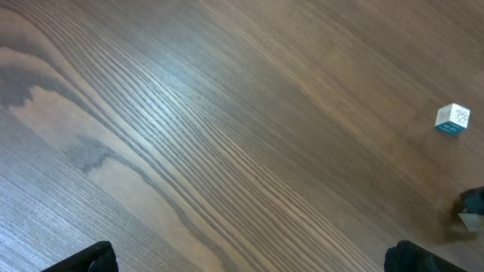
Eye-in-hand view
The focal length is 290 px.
[INFO] the baseball cube at (x=453, y=115) sideways distance from gripper: 28.7 cm to the right
[INFO] axial distance tip to the baseball cube at (x=453, y=115): 32.9 cm
